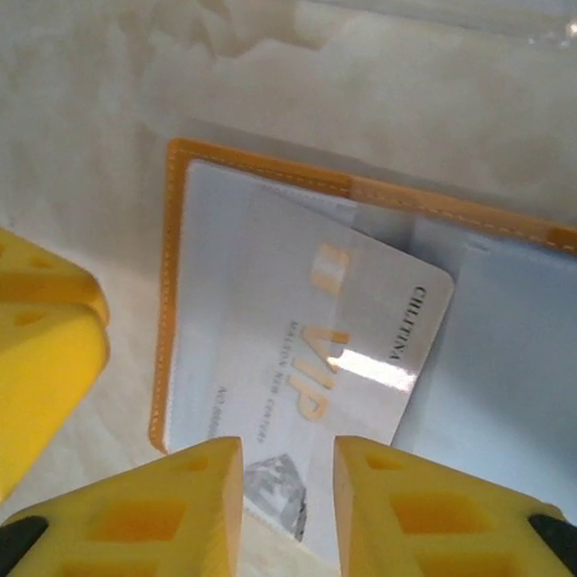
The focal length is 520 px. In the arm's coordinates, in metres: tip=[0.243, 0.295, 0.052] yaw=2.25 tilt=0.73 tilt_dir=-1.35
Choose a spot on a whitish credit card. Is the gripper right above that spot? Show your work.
Whitish credit card: pixel (326, 339)
Spot straight below the gripper: (376, 403)
Error right in the image ≈ -0.013 m
Error up in the image ≈ 0.012 m
Image right, in the arm's axes = (cos(yaw), sin(yaw)) = (cos(2.25), sin(2.25)) = (-0.628, 0.778)
Image up, in the arm's axes = (-sin(yaw), cos(yaw)) = (-0.778, -0.628)
Move = error right · image right + error up · image up = -0.013 · (-0.628, 0.778) + 0.012 · (-0.778, -0.628) = (-0.001, -0.018) m
New position = tip + move = (0.243, 0.295) + (-0.001, -0.018) = (0.242, 0.277) m
Distance to move = √((-0.001)² + (-0.018)²) = 0.018 m
Lined up (within 0.02 m)? 0.018 < 0.02, so yes
